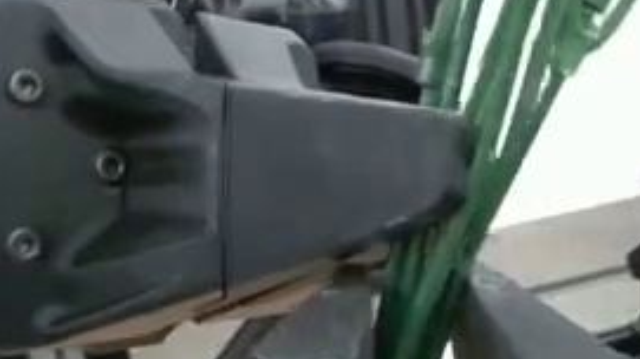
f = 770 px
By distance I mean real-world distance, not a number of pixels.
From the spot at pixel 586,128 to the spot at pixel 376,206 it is 356.5 cm.
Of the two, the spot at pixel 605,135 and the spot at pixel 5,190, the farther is the spot at pixel 605,135.
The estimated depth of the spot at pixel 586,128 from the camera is 345.6 cm.
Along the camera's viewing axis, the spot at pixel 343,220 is 11.3 cm out.
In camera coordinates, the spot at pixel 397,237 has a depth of 11.1 cm.
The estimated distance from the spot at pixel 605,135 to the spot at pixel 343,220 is 358.6 cm.
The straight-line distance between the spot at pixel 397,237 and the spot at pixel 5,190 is 6.1 cm.
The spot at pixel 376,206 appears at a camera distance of 11.1 cm.
